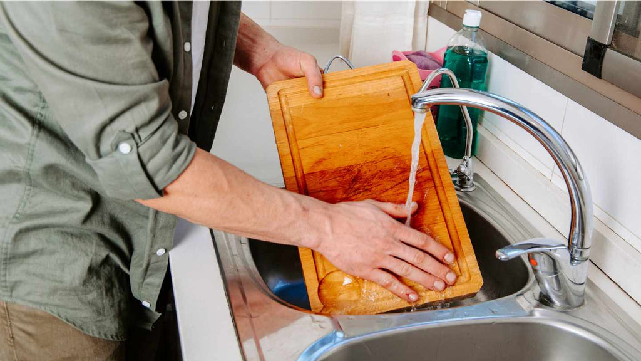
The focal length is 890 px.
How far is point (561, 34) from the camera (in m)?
1.252
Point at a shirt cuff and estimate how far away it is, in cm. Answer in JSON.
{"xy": [143, 163], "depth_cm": 96.6}
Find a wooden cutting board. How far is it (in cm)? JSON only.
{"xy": [367, 170], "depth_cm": 121.2}
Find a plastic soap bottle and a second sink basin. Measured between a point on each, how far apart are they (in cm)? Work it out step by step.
Plastic soap bottle: at (467, 77), depth ≈ 142.1 cm
Second sink basin: at (480, 235), depth ≈ 134.0 cm
Difference in the image plane ≈ 24.9 cm
Depth difference = 142.1 - 134.0 = 8.1 cm
Total distance = sqrt(difference in the image plane^2 + depth difference^2) = sqrt(24.9^2 + 8.1^2) = 26.2 cm
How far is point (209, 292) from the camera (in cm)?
112.4
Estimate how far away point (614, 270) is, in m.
1.136
